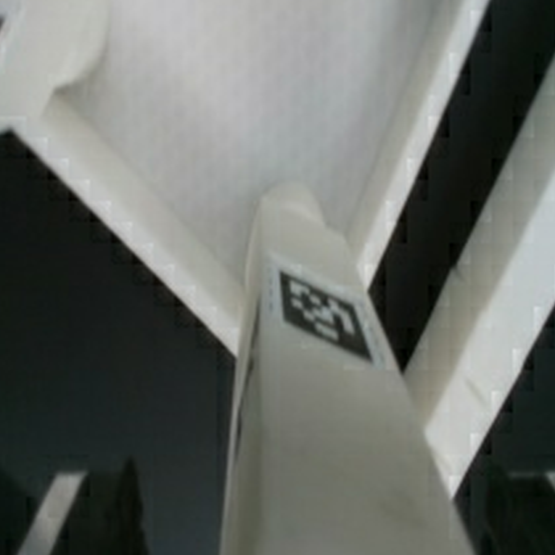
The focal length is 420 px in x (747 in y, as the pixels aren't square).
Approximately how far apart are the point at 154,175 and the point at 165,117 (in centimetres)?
1.5

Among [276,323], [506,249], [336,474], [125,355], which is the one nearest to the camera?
[336,474]

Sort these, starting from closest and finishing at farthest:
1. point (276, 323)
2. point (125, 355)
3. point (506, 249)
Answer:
point (276, 323)
point (506, 249)
point (125, 355)

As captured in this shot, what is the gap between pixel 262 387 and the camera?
2.86 inches

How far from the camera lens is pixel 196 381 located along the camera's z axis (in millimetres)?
195

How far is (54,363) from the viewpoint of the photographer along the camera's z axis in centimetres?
19.4

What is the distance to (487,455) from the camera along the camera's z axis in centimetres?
20.1

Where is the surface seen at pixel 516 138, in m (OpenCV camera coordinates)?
(0.100, -0.033, 0.174)

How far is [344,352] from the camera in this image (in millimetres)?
90

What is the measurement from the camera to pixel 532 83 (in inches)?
6.71

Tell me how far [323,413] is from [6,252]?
170 mm

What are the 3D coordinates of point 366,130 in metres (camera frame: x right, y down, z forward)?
(0.037, -0.034, 0.174)

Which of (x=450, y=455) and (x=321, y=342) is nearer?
(x=321, y=342)

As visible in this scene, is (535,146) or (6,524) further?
(6,524)

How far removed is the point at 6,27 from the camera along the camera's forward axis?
0.111m

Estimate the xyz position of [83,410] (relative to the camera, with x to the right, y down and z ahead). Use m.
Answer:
(-0.091, 0.035, 0.198)

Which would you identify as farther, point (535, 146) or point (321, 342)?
point (535, 146)

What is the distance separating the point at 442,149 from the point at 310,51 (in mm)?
60

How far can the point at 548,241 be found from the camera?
0.151 meters

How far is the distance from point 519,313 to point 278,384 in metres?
0.122

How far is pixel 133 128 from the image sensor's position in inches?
6.86

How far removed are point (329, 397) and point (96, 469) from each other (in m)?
0.164

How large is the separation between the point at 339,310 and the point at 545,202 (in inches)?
3.72
